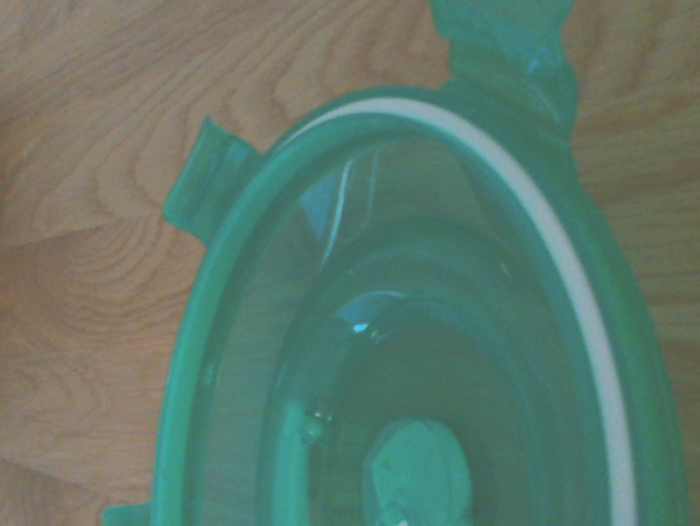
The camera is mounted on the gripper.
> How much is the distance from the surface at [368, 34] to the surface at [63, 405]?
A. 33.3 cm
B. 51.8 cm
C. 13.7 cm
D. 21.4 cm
D
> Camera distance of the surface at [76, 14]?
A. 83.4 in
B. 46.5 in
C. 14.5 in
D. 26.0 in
C
